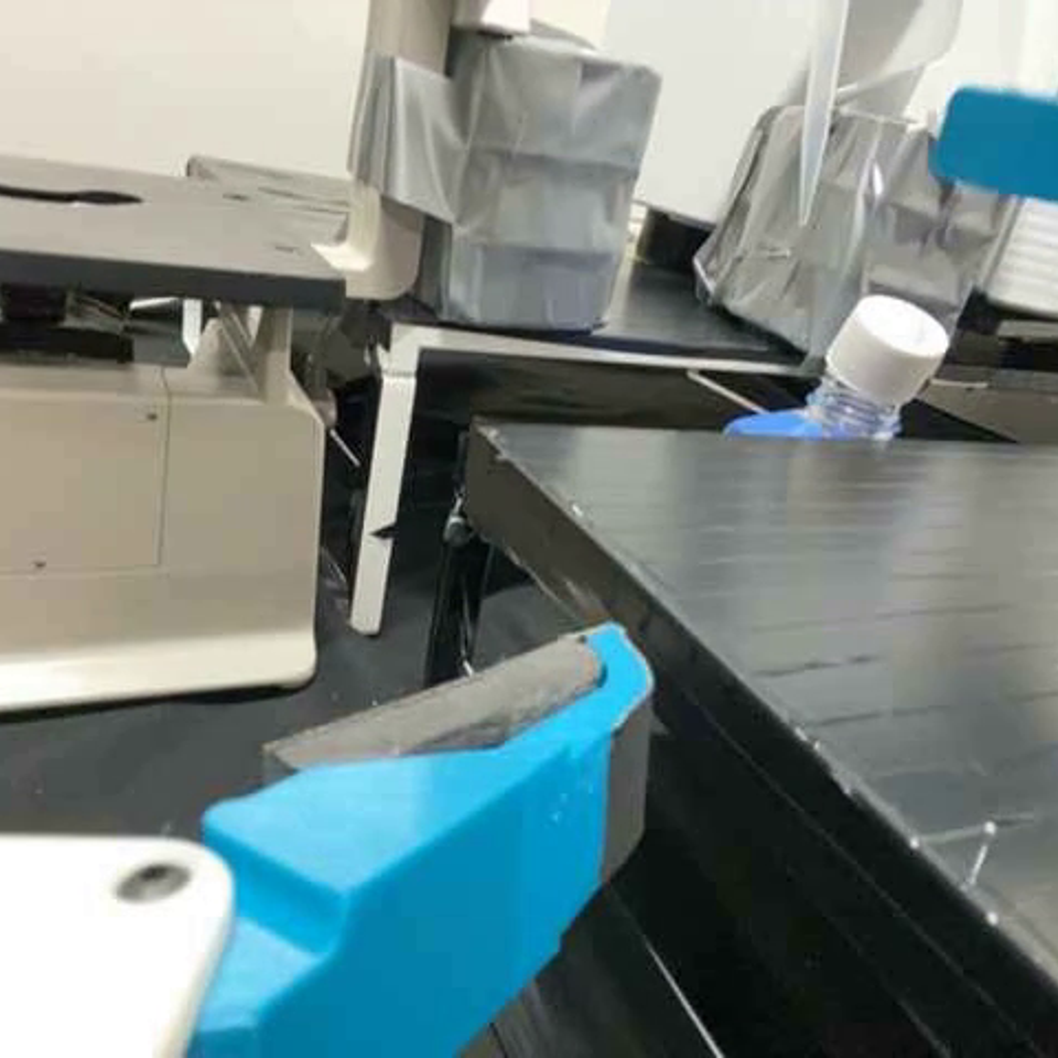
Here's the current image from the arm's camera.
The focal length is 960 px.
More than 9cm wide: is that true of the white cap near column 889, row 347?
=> No
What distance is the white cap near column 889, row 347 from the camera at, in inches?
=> 14.4
